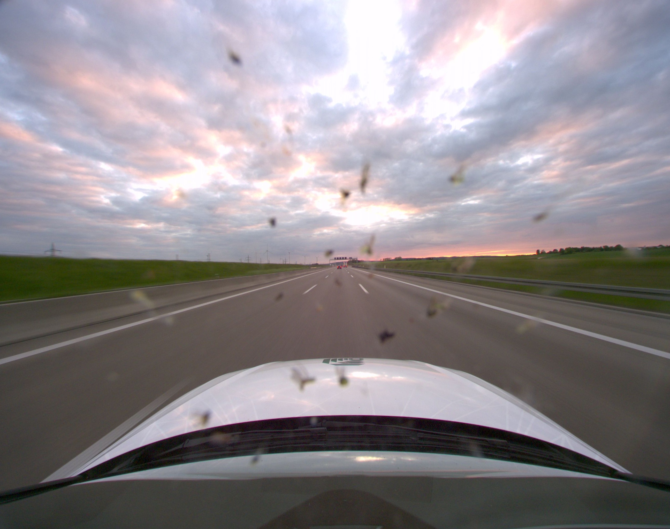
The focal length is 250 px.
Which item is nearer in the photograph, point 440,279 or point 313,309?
point 313,309

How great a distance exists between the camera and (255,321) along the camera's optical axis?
22.4 feet

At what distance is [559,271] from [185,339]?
17362 millimetres

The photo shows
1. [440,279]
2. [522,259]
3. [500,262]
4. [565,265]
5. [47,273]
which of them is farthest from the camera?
[47,273]

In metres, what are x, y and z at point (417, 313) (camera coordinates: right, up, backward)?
(2.36, -1.51, -7.58)

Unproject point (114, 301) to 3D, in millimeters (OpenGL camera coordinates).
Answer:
(-6935, -1154, -7718)

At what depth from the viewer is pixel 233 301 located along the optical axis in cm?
1106

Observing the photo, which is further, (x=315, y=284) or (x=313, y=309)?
(x=315, y=284)

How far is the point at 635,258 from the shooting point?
10.6 meters

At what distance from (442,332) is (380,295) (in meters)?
6.52

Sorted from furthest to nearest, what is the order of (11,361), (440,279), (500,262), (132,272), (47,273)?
(132,272)
(47,273)
(440,279)
(500,262)
(11,361)

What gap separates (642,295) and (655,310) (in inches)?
19.3

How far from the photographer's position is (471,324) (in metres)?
6.07

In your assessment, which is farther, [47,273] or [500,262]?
[47,273]

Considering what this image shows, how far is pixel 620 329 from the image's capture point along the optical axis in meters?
5.53

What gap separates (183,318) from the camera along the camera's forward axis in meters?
7.48

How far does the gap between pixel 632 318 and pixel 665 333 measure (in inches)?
59.9

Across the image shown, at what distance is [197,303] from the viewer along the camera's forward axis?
10504mm

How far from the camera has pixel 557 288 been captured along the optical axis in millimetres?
11079

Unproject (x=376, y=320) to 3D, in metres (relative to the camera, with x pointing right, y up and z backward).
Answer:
(0.99, -1.52, -6.76)

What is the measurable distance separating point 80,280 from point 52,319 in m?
31.0

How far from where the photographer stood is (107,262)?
34918 millimetres

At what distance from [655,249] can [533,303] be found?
6.24 metres
